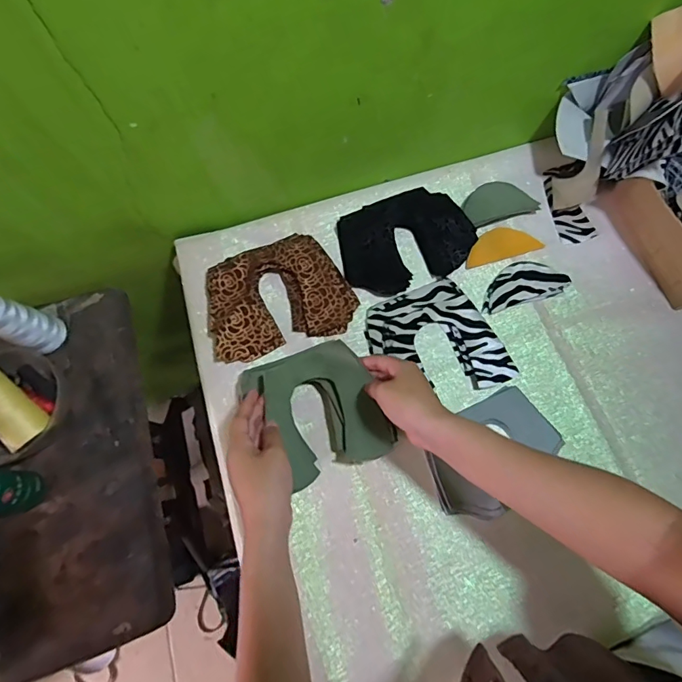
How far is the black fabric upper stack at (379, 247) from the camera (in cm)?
63.2
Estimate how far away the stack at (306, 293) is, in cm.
59.3
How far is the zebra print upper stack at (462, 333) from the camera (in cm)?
58.8
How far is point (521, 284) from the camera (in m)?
0.627
